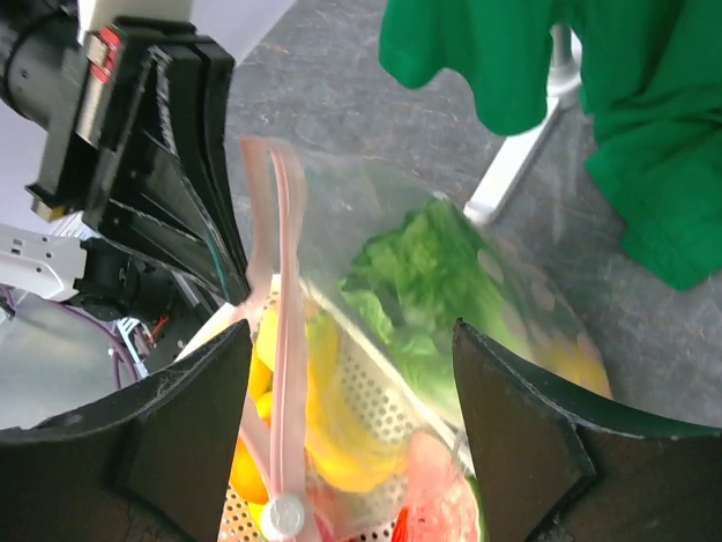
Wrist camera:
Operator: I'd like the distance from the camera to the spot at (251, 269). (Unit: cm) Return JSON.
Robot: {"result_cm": 23.7}
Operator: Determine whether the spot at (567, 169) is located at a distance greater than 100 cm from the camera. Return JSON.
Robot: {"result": false}
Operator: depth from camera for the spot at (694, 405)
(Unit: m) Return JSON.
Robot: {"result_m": 0.369}
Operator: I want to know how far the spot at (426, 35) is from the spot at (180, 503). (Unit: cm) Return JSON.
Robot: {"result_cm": 25.2}
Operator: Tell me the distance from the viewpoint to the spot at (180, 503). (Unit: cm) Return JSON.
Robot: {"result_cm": 8.9}
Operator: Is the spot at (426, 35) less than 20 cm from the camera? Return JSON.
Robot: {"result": false}
